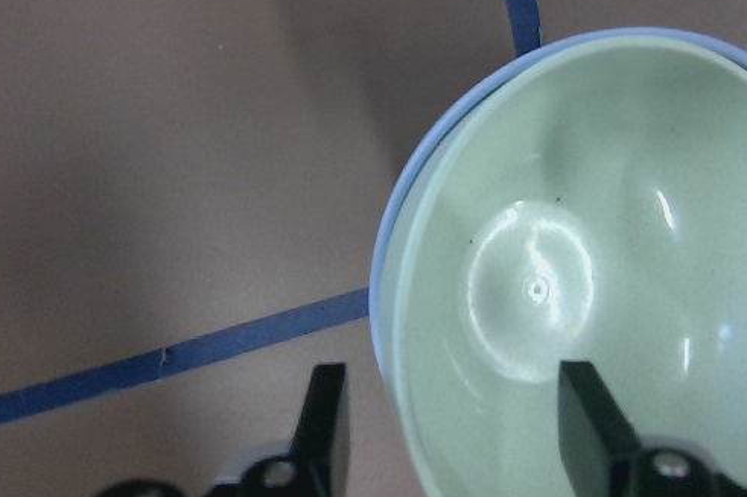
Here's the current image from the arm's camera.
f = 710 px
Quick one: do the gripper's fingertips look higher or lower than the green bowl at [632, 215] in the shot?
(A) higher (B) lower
B
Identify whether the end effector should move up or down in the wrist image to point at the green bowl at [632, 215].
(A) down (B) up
B
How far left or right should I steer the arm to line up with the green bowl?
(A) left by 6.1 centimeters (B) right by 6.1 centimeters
B
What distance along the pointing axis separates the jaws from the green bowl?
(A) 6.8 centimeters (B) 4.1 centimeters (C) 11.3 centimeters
A
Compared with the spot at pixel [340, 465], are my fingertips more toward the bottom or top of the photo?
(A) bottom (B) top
B
